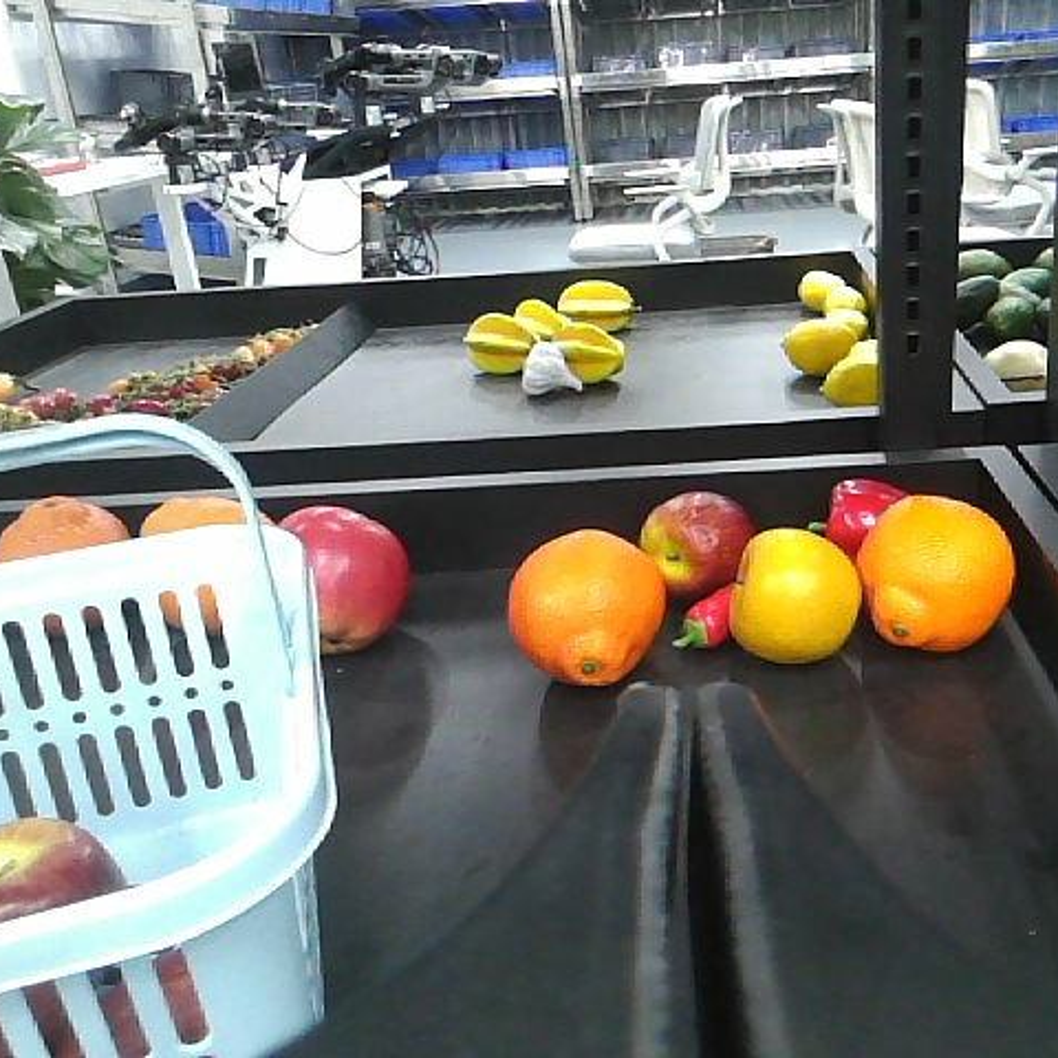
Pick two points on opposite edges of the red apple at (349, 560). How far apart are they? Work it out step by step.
Real size ≈ 9.2 cm
Opposite edges: (332, 506), (376, 640)
Size in the image = √((376 - 332)² + (640 - 506)²) = 141 px
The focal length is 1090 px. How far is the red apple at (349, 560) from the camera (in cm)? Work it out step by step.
Distance from the camera = focal length · real size / size in the image = 1090 · 9.2 / 141 = 71.1 cm
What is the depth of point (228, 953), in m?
0.33
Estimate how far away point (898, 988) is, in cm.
6.5
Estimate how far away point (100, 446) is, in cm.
37.5
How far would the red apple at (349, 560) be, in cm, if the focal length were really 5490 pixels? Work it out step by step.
Distance from the camera = focal length · real size / size in the image = 5490 · 9.2 / 141 = 358.2 cm
